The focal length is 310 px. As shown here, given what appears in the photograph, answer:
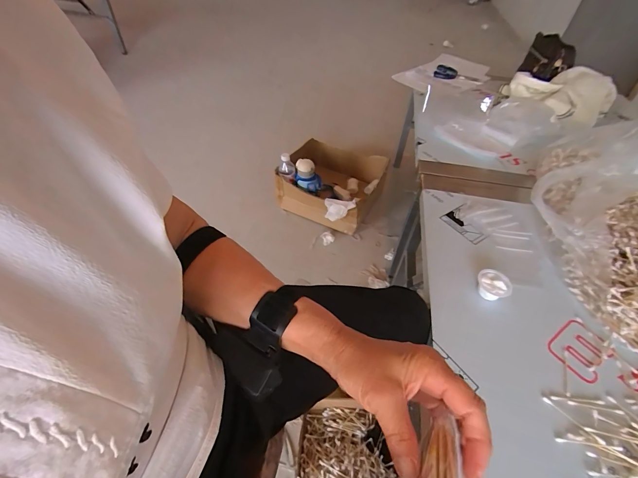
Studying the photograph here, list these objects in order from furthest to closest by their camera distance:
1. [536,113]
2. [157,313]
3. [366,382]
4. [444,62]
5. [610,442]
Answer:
[444,62], [536,113], [610,442], [366,382], [157,313]

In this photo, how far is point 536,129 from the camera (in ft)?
2.789

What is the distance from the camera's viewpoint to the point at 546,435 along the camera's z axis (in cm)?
39.6

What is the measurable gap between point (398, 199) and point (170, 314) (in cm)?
130.5

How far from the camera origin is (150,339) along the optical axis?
0.612 feet

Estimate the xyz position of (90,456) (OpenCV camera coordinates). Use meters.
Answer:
(-0.108, 0.103, 0.148)

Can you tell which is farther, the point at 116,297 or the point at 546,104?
the point at 546,104

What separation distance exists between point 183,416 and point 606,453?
1.622ft

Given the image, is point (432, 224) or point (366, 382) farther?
point (432, 224)

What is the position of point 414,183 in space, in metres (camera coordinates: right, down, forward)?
(0.423, -0.245, 1.387)

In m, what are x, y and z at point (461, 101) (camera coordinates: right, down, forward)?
(0.466, -0.450, 1.019)

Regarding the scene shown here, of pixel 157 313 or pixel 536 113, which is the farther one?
pixel 536 113

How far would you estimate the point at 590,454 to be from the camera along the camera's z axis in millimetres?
382

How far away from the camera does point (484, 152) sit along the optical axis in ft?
2.708

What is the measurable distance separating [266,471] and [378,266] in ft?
2.710

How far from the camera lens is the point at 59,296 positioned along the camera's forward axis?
0.503 feet

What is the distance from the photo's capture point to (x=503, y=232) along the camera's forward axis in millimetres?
633

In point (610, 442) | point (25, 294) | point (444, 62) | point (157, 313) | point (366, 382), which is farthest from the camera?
point (444, 62)

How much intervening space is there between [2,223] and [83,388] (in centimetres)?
8.3

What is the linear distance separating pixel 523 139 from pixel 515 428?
782mm

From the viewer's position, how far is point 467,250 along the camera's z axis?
0.609m

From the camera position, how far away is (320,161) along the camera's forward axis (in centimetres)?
148.6

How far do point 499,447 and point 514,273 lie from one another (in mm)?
303
